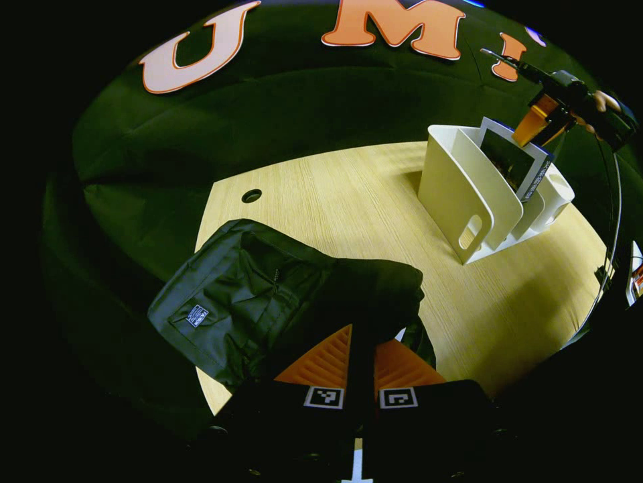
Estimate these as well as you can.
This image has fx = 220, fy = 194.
lens-to-point at (335, 254) distance	40.1 centimeters
lens-to-point at (526, 276) distance	29.3 centimeters
lens-to-point at (338, 112) distance	46.9 centimeters
lens-to-point at (181, 213) distance	62.9 centimeters
lens-to-point at (293, 368) distance	8.9 centimeters
lens-to-point at (297, 376) distance	8.2 centimeters
